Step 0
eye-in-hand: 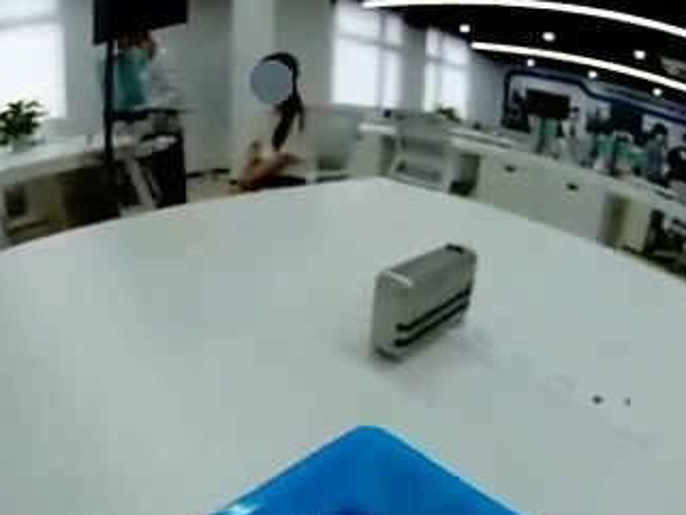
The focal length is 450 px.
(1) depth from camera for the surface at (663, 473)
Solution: Roughly 23.0 centimeters
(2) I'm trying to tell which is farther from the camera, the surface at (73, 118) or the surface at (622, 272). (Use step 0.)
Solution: The surface at (73, 118)
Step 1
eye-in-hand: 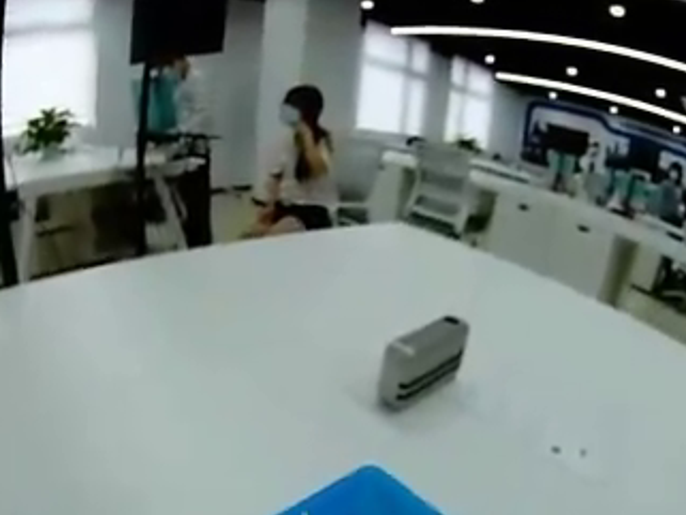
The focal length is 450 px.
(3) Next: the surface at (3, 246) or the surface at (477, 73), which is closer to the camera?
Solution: The surface at (3, 246)
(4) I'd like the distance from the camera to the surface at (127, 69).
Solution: Roughly 403.2 centimeters
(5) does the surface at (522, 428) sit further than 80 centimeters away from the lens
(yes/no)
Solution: No
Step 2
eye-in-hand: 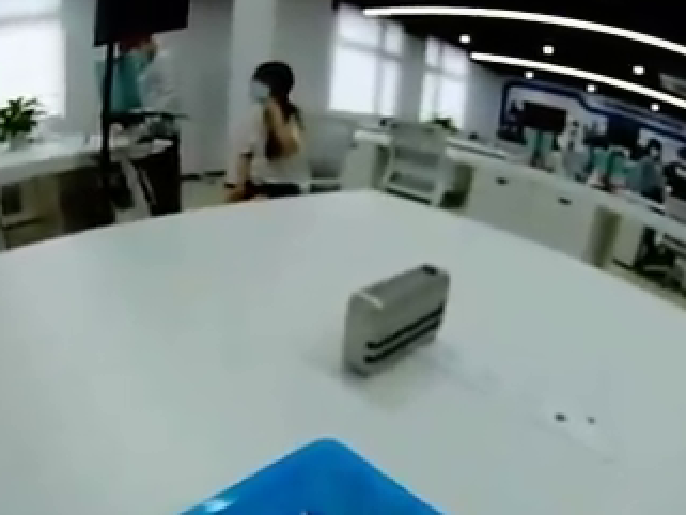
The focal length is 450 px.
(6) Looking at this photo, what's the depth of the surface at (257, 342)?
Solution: Roughly 38.4 centimeters
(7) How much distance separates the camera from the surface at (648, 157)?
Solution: Roughly 431.8 centimeters
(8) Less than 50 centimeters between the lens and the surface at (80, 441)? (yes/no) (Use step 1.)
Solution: Yes
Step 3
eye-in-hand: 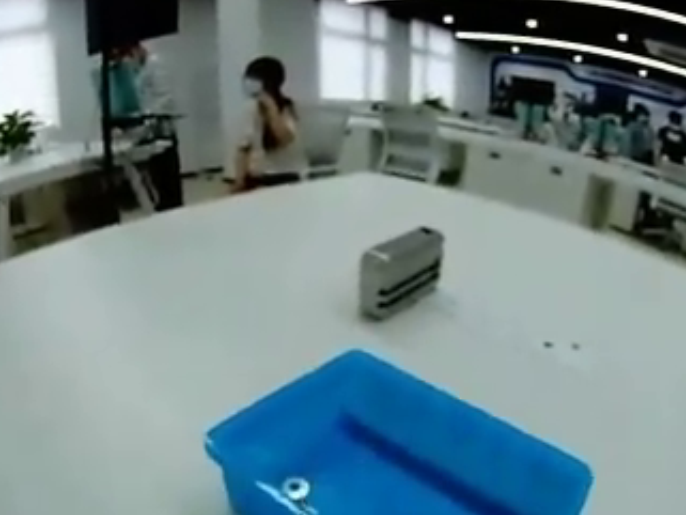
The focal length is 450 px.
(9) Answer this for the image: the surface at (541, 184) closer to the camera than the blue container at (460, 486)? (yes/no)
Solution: No
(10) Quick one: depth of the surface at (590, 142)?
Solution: Roughly 480.0 centimeters
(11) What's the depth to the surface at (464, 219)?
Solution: Roughly 82.1 centimeters
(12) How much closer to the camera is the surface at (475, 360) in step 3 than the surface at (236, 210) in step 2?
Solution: 43.4 centimeters
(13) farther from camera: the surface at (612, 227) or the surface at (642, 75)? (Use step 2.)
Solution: The surface at (642, 75)
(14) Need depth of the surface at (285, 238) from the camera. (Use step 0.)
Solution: Roughly 59.5 centimeters
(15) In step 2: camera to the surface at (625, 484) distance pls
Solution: Roughly 25.8 centimeters
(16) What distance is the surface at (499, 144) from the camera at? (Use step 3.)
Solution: Roughly 262.8 centimeters
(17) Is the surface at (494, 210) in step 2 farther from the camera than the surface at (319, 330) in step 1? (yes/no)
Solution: Yes
